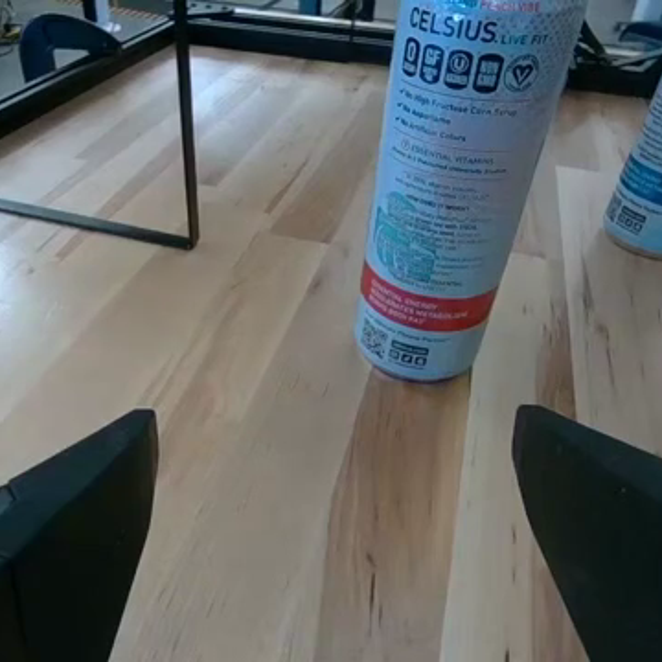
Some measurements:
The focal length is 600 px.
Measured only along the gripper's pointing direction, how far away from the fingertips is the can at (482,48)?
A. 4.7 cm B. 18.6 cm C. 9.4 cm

C

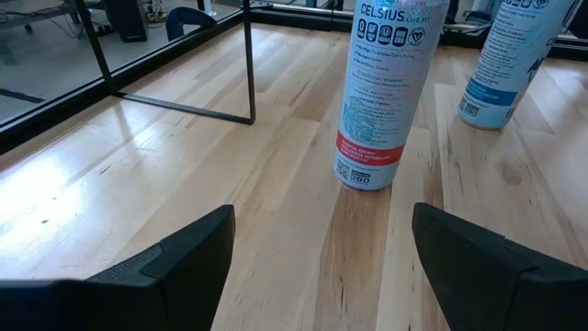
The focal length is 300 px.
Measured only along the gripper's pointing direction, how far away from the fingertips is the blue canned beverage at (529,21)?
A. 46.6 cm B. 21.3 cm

B

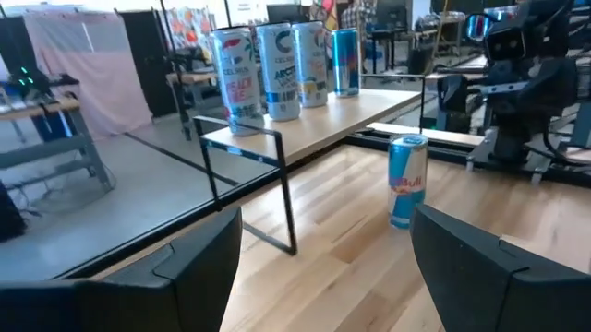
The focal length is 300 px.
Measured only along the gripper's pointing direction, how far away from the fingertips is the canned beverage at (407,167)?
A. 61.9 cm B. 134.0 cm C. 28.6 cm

C

